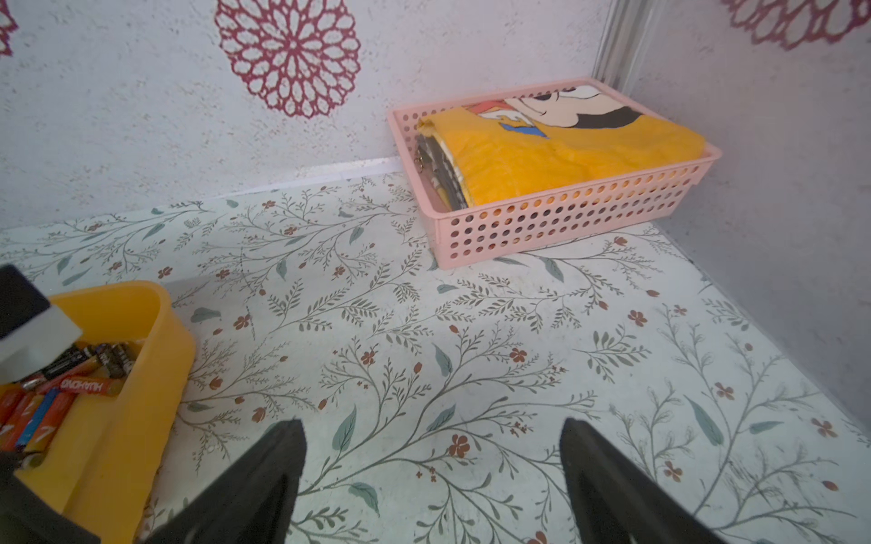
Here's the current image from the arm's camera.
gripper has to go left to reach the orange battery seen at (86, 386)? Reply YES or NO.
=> YES.
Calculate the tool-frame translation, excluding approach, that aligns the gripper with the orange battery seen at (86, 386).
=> It's 29.9 cm left and 11.5 cm down in the gripper's frame.
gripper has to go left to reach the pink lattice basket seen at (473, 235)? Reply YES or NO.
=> NO.
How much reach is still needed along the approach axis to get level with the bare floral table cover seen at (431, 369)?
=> Still 14.6 cm.
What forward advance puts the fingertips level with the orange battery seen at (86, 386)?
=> 12.6 cm in the pointing direction.
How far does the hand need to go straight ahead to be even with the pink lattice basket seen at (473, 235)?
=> Estimated 23.6 cm.
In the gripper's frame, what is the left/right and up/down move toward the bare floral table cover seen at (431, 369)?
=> Go 0.2 cm left and 11.3 cm down.
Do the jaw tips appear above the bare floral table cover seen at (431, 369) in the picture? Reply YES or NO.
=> NO.
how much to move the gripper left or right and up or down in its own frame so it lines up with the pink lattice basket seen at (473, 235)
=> Go 4.1 cm right and 2.7 cm down.
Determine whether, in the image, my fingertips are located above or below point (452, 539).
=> The fingertips appear above point (452, 539) in the image.
